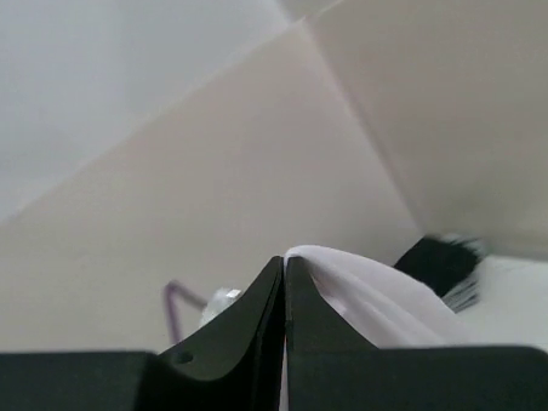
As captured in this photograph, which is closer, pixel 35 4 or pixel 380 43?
pixel 35 4

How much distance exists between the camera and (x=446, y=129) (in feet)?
2.70

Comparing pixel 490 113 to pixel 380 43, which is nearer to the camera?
pixel 490 113

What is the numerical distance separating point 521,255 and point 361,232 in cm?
31.7

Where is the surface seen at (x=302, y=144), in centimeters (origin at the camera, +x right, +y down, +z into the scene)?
(5.7, -11.9, 93.7)

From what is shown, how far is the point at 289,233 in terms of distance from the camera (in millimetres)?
932

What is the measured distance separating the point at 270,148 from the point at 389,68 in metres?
0.26

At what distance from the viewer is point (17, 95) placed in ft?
2.36

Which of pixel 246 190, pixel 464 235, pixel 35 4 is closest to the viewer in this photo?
pixel 35 4

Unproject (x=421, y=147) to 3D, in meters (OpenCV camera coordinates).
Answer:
(0.286, -0.113, 0.910)

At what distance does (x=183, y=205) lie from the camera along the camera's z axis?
832 millimetres

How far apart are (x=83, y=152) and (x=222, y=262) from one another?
29.8cm

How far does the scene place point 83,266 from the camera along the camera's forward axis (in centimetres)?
76.1

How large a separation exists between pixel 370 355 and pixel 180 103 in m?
0.82

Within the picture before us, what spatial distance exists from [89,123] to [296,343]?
0.76 meters

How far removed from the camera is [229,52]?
2.857 feet

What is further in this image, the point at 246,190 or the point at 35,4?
the point at 246,190

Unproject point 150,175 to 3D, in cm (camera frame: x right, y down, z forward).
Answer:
(-20.3, -5.0, 80.4)

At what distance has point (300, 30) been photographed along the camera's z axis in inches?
36.35

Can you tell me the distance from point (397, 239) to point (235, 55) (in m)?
0.53

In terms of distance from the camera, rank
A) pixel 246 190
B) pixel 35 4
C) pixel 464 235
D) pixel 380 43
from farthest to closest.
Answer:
pixel 464 235 > pixel 246 190 > pixel 380 43 > pixel 35 4

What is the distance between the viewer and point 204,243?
852 millimetres

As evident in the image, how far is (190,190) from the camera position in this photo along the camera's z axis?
0.84 metres
